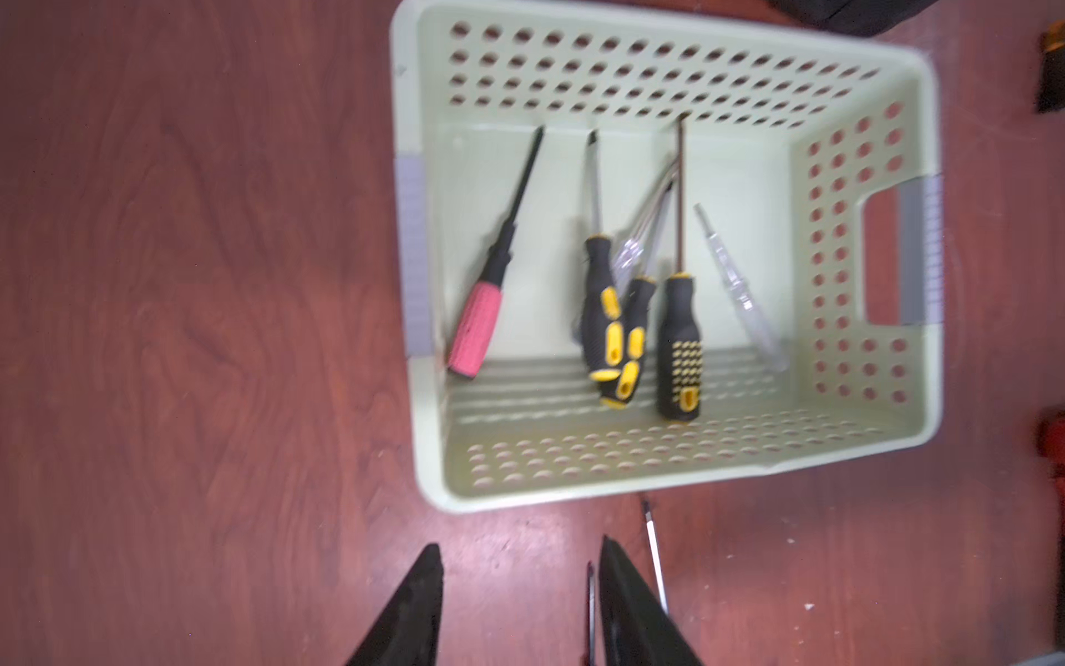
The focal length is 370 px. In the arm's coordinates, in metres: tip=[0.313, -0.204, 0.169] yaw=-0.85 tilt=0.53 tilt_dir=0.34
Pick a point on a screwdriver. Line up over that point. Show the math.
Screwdriver: at (486, 294)
Going straight down, the gripper lands at: (477, 426)
Offset right in the picture: about 0.004 m
Offset up in the picture: about 0.078 m
Picture right, in the arm's axes = (cos(yaw), sin(yaw)) = (cos(-0.85), sin(-0.85)) = (0.660, -0.751)
Picture up, in the arm's axes = (-sin(yaw), cos(yaw)) = (0.751, 0.660)
Move = offset right * picture right + offset up * picture up = 0.004 * (0.660, -0.751) + 0.078 * (0.751, 0.660) = (0.061, 0.048) m
Goal = tip + move = (0.313, -0.204) + (0.061, 0.048) = (0.374, -0.156) m
Length of the move = sqrt(0.061^2 + 0.048^2) = 0.078 m
Lined up to begin with (within 0.02 m)? 0.078 >= 0.02, so no
